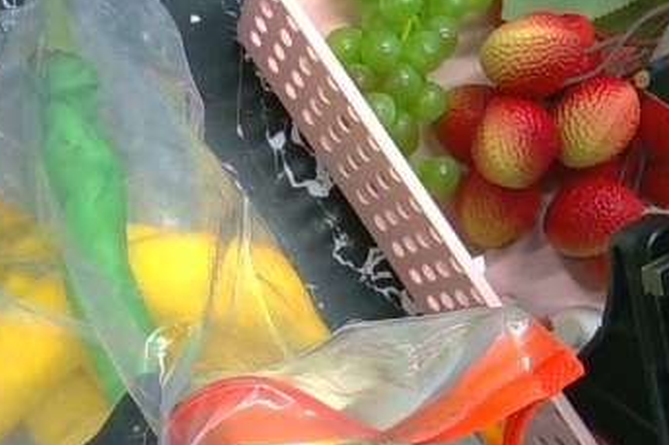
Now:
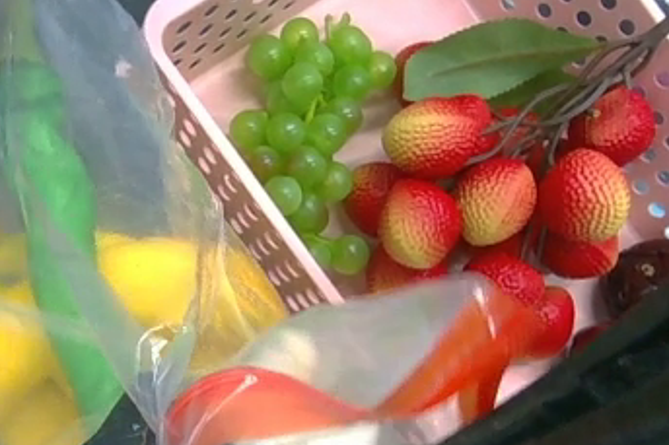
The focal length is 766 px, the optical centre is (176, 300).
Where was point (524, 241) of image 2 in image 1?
[623, 165]
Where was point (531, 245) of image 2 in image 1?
[631, 170]
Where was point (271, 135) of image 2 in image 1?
[365, 52]
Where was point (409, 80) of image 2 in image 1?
[508, 1]
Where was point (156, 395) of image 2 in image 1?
moved
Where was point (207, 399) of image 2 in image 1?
moved
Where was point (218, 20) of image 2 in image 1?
out of view
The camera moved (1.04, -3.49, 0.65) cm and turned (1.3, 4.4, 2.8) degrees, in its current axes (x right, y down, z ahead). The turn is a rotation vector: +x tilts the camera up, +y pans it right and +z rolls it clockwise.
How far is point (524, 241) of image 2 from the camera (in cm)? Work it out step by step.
In image 1: (623, 165)
Lens distortion: too large to triangulate
Estimated depth ≈ 35.9 cm
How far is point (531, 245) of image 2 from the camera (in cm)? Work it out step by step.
In image 1: (631, 170)
Lens distortion: small
Corrected for the turn = (631, 170) rotated by (-1.3, -4.4, -2.8) degrees = (547, 173)
Shift in y = 173 - 245 = -72 px
Pixels from centre = 173 - 300 = -127 px
Depth = (focal length × move down - pixels from centre × move ahead) / shift = (766 × (-3.49) - (-127) × 0.65) / (-72) = (-2673.34 - (-82.55)) / (-72) = -2590.79 / (-72) = 36.0 cm
